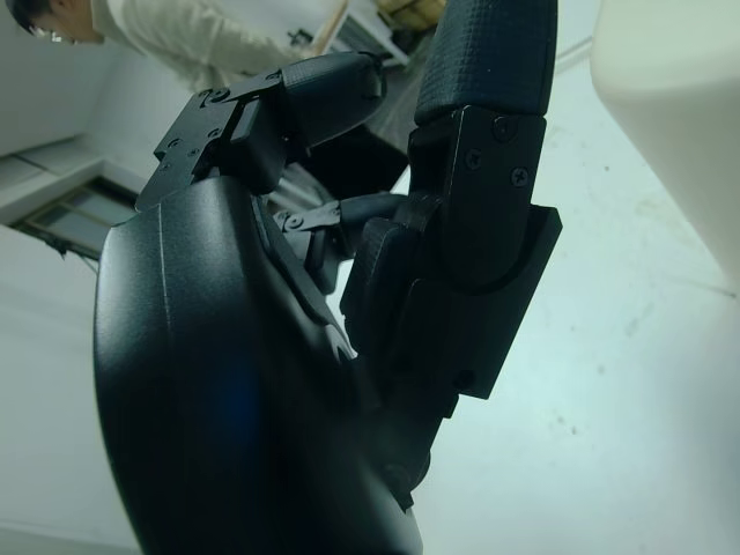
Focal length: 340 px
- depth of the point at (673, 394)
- 16.2 cm
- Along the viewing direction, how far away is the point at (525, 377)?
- 22.3 cm
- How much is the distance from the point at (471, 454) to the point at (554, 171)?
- 21.7 cm
